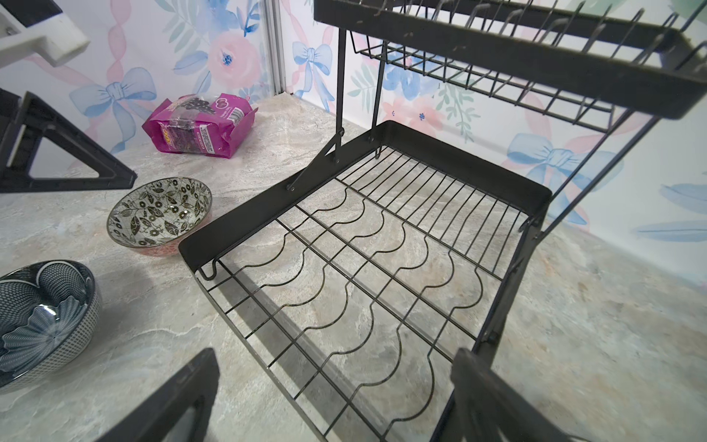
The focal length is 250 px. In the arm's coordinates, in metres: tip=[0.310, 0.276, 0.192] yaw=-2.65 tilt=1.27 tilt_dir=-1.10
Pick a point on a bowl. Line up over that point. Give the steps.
Bowl: pixel (50, 298)
Where the gripper would land: (327, 439)
Offset right in the picture ~ -0.304 m
Offset up in the picture ~ 0.105 m
Picture right, in the arm's axes = (cos(yaw), sin(yaw)) = (cos(-2.65), sin(-2.65)) = (-0.882, -0.472)
Picture up, in the arm's axes = (-sin(yaw), cos(yaw)) = (0.472, -0.882)
Move = offset right * picture right + offset up * picture up = -0.304 * (-0.882, -0.472) + 0.105 * (0.472, -0.882) = (0.318, 0.051) m
Target = tip + move = (0.310, 0.276) + (0.318, 0.051) = (0.628, 0.327) m
Length of the move = sqrt(0.318**2 + 0.051**2) = 0.322 m
Lined up before moving (within 0.02 m)? 0.322 >= 0.02, so no
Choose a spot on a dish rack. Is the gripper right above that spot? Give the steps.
Dish rack: pixel (364, 261)
Where the gripper would land: (327, 439)
Offset right in the picture ~ 0.044 m
Offset up in the picture ~ 0.175 m
Picture right, in the arm's axes = (cos(yaw), sin(yaw)) = (cos(-2.65), sin(-2.65)) = (-0.882, -0.472)
Picture up, in the arm's axes = (-sin(yaw), cos(yaw)) = (0.472, -0.882)
Move = offset right * picture right + offset up * picture up = 0.044 * (-0.882, -0.472) + 0.175 * (0.472, -0.882) = (0.044, -0.175) m
Target = tip + move = (0.310, 0.276) + (0.044, -0.175) = (0.354, 0.101) m
Length of the move = sqrt(0.044**2 + (-0.175)**2) = 0.180 m
Lined up (within 0.02 m)? 0.180 >= 0.02, so no
